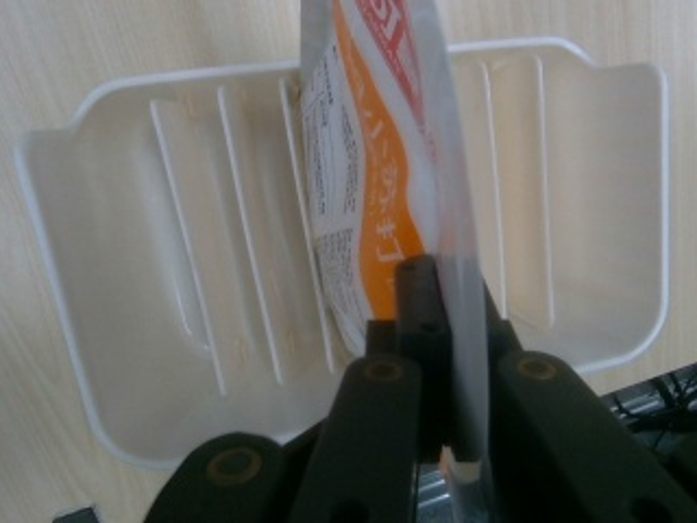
which is deeper the divider located at <292, 219> or the spot at pixel <510, 375>

the divider located at <292, 219>

What is the distance between the camera and the spot at pixel <645, 49>?

26.6 cm

camera to the spot at pixel <665, 238> distance pls

18.9 cm

How do the spot at pixel <79, 125> and the spot at pixel <689, 77> compare, which is closer to the camera?

the spot at pixel <79, 125>

